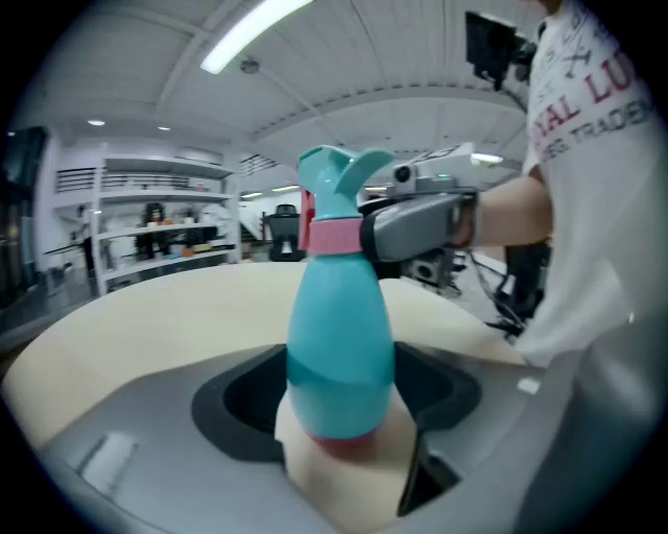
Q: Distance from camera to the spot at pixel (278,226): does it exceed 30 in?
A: Yes
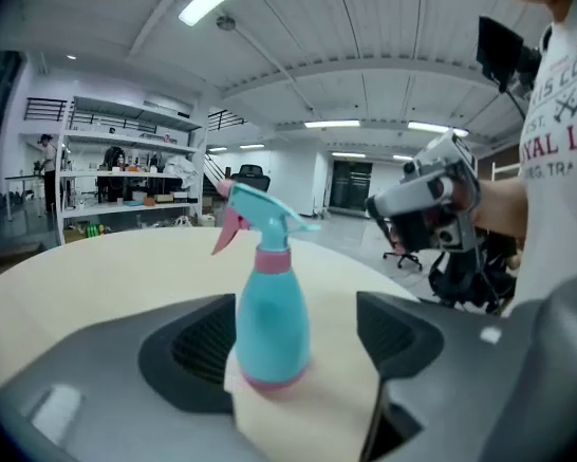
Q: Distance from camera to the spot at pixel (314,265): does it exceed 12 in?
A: Yes
